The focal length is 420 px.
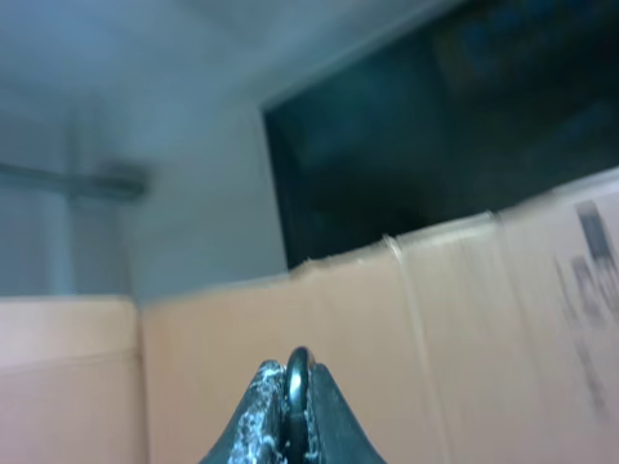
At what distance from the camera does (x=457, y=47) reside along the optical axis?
6.268 ft

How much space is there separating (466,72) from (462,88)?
70 mm

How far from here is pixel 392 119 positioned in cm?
209.0

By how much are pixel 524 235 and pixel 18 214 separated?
3187 millimetres

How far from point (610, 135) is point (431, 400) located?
146.1 centimetres

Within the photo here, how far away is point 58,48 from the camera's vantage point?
83.72 inches

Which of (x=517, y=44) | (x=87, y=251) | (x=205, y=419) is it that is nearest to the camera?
(x=205, y=419)

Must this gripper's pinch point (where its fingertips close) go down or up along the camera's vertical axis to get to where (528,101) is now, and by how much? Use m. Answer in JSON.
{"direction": "up", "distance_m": 0.570}

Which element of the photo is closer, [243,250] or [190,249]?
[243,250]

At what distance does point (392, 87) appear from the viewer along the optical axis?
6.905 feet

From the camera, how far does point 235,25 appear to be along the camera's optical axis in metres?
2.137

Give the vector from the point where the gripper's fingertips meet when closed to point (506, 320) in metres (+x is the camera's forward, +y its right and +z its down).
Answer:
(0.423, 0.244, 0.075)

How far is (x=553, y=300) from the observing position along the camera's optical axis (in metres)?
0.488

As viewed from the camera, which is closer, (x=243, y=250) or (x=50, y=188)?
(x=243, y=250)

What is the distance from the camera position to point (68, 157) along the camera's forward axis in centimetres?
287.1

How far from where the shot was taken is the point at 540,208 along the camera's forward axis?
503 millimetres

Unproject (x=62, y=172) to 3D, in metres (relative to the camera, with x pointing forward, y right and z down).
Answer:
(2.814, -1.685, -0.410)

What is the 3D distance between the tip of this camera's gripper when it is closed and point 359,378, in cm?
58.0

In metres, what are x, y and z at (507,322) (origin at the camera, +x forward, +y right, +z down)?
(0.516, 0.244, 0.112)

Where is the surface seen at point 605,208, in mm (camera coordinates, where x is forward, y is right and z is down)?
(463, 328, -27)

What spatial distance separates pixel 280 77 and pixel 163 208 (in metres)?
1.295

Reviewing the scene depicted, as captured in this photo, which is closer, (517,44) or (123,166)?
(517,44)

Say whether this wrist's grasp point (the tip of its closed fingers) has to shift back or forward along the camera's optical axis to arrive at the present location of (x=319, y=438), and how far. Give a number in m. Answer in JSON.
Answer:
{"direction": "back", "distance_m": 0.033}

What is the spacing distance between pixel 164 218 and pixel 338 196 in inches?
57.27

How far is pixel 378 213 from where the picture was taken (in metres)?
2.084

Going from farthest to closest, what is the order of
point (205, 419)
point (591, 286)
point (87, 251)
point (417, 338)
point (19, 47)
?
point (87, 251), point (19, 47), point (205, 419), point (417, 338), point (591, 286)

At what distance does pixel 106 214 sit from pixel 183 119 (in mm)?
1119
